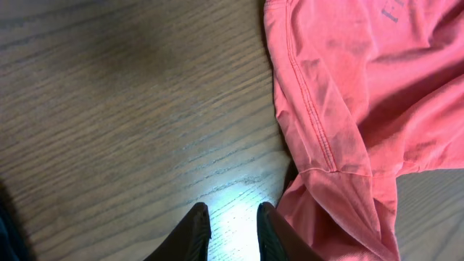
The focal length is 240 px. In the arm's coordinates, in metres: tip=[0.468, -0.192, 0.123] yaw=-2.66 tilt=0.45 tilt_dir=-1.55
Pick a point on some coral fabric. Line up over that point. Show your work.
Coral fabric: pixel (367, 54)
Going straight down, the gripper lands at: (203, 159)
Error right in the picture ≈ 0.166 m
Error up in the picture ≈ 0.106 m
Picture right, in the arm's axes = (cos(yaw), sin(yaw)) = (cos(-2.66), sin(-2.66)) = (-0.886, -0.463)
Picture up, in the arm's axes = (-sin(yaw), cos(yaw)) = (0.463, -0.886)
Move = error right · picture right + error up · picture up = 0.166 · (-0.886, -0.463) + 0.106 · (0.463, -0.886) = (-0.098, -0.171) m
Target = tip + move = (0.468, -0.192) + (-0.098, -0.171) = (0.370, -0.363) m
Distance to move = √((-0.098)² + (-0.171)²) = 0.197 m
Lined up to begin with (within 0.02 m)? 0.197 ≥ 0.02, so no
